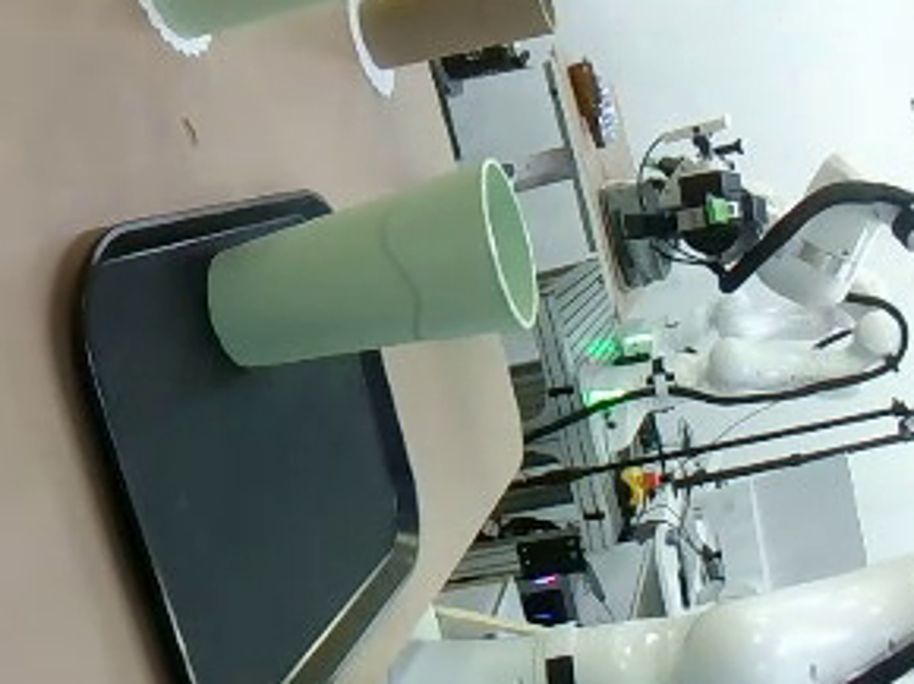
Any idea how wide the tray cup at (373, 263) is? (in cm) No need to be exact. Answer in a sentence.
The true width of the tray cup at (373, 263) is 7 cm.
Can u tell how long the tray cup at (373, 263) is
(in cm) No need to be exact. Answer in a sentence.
The longest measurement of the tray cup at (373, 263) is around 17 cm.
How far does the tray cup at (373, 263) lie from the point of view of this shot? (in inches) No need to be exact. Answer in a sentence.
The distance from the camera to the tray cup at (373, 263) is 21 in.
